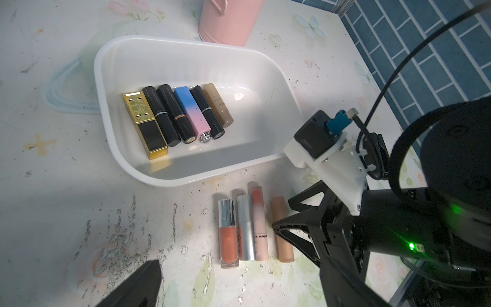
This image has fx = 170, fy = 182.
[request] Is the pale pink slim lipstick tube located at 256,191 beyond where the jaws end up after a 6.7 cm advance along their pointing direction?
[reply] Yes
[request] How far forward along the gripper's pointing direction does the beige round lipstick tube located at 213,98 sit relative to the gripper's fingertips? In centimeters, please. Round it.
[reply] 22 cm
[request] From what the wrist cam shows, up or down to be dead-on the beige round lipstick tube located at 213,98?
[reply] Up
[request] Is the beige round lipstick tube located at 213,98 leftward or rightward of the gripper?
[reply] Left
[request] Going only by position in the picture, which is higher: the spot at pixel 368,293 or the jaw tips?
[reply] The jaw tips
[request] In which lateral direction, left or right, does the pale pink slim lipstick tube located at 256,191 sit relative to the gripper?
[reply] Right
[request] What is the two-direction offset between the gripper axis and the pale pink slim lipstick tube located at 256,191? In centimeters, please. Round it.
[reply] Right 2 cm, then down 6 cm
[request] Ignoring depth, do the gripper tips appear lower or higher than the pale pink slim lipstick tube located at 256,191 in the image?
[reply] Lower
